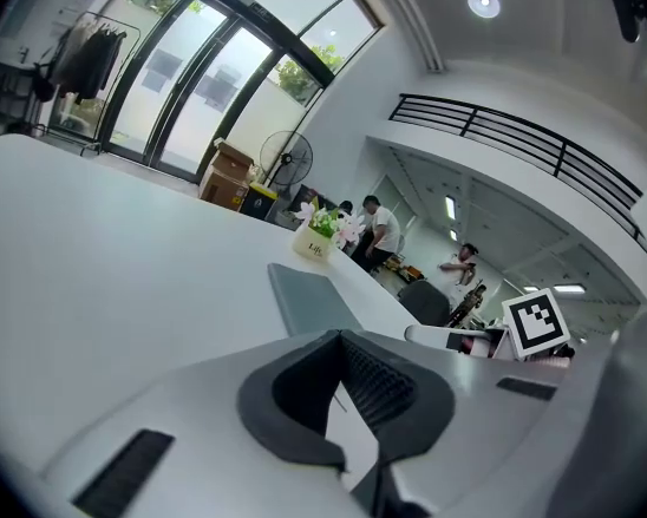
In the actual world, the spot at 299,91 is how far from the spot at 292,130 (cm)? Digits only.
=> 65
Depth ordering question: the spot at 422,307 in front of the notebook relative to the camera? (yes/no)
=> no
